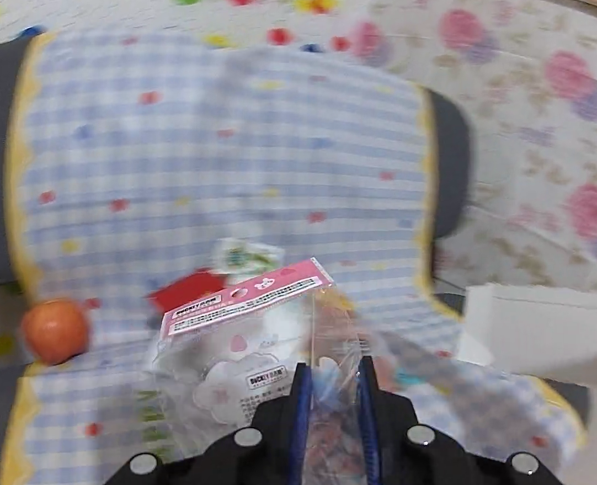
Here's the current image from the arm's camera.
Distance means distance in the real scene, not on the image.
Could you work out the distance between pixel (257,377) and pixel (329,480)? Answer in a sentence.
Pixel (329,480) lies at a distance from pixel (257,377) of about 4.7 centimetres.
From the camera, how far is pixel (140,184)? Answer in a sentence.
From where the picture was taken, pixel (140,184) is about 32.2 centimetres away.
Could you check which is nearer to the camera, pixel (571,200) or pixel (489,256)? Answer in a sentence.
In the depth comparison of pixel (571,200) and pixel (489,256), the closer one is pixel (571,200).
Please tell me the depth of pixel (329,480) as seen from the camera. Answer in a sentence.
The distance from the camera to pixel (329,480) is 9.6 centimetres.
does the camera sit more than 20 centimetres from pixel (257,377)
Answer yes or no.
No
